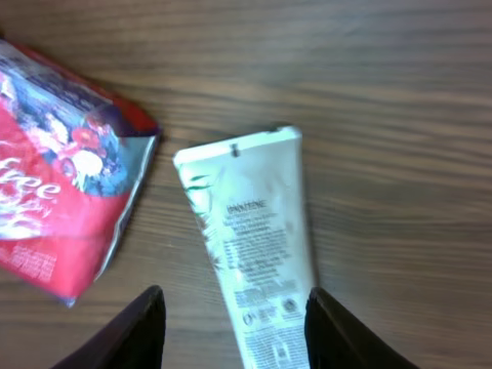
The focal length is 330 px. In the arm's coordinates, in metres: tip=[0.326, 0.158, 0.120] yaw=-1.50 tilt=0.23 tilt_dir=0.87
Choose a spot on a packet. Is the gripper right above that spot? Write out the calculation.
Packet: at (33, 145)
Spot straight below the gripper: (263, 199)
Error right in the image ≈ -0.116 m
Error up in the image ≈ 0.031 m
Image right, in the arm's axes = (cos(yaw), sin(yaw)) = (cos(-1.50), sin(-1.50)) = (0.071, -0.997)
Image up, in the arm's axes = (-sin(yaw), cos(yaw)) = (0.997, 0.071)
Move = error right × image right + error up × image up = -0.116 × (0.071, -0.997) + 0.031 × (0.997, 0.071) = (0.023, 0.118) m
Goal = tip + move = (0.326, 0.158) + (0.023, 0.118) = (0.349, 0.276) m
Length of the move = √(0.023² + 0.118²) = 0.120 m
Lined up (within 0.02 m)? 0.120 ≥ 0.02, so no
